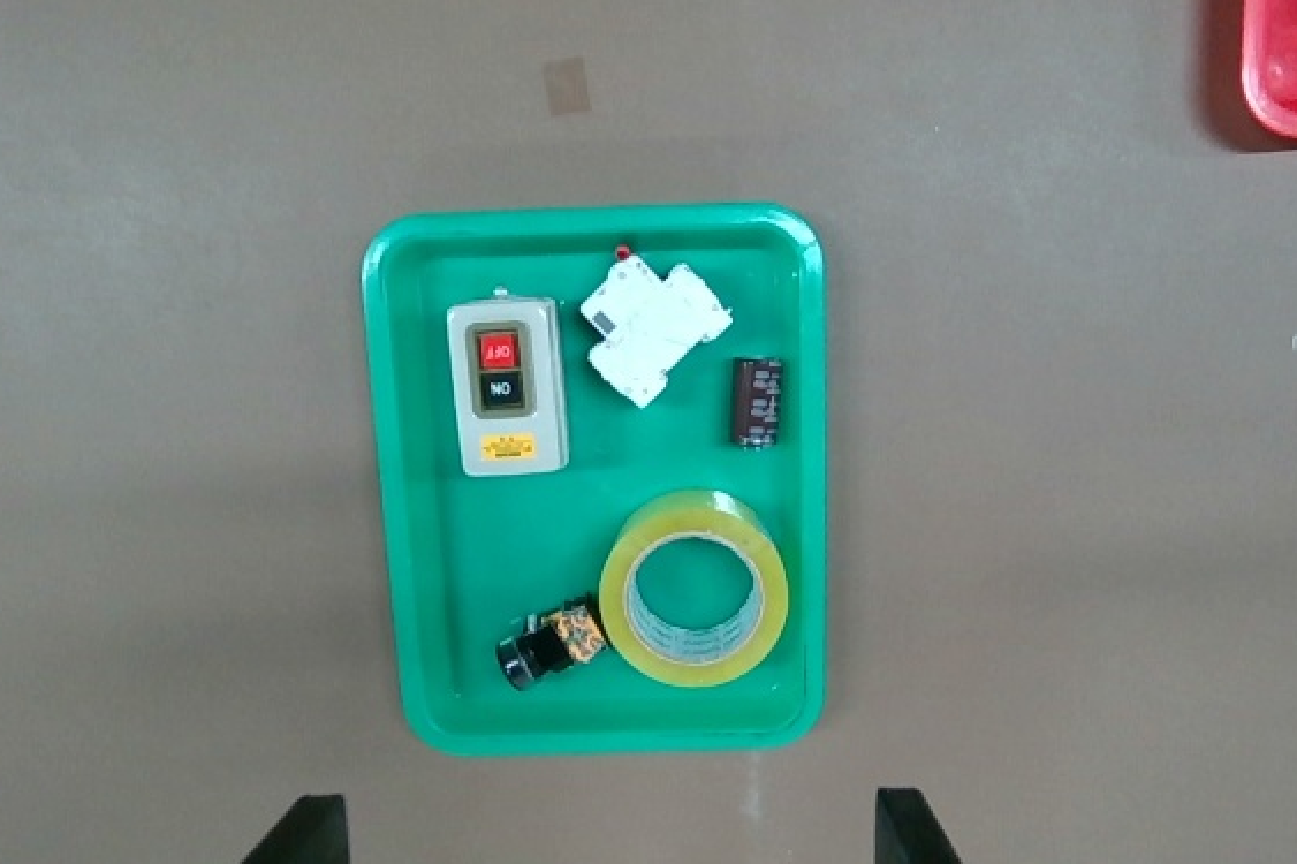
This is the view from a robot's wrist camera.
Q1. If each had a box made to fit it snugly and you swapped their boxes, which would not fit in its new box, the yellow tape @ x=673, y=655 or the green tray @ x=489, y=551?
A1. the green tray

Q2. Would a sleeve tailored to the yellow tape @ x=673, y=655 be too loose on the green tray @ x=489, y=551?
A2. no

